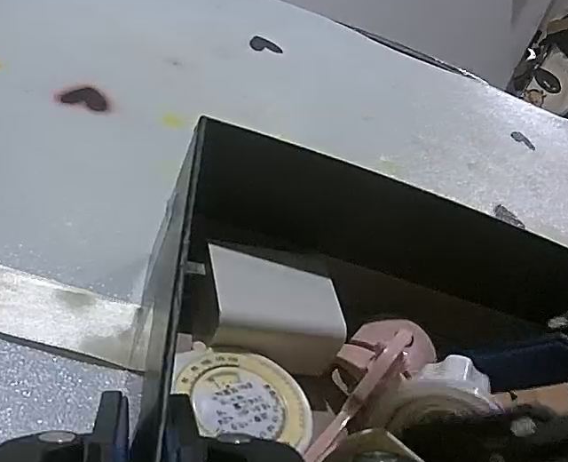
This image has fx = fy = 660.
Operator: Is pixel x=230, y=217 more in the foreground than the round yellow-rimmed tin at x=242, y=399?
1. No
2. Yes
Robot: 1
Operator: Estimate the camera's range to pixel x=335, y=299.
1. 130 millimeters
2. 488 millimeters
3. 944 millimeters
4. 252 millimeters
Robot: 4
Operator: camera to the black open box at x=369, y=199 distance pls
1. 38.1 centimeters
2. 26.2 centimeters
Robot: 2
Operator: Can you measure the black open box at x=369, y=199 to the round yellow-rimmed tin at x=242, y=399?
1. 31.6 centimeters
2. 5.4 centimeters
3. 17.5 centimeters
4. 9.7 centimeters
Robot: 4
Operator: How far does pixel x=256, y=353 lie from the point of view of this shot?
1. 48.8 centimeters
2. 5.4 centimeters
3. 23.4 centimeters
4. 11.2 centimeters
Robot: 3
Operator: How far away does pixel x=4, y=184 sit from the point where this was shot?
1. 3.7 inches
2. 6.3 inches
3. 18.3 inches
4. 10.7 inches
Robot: 4
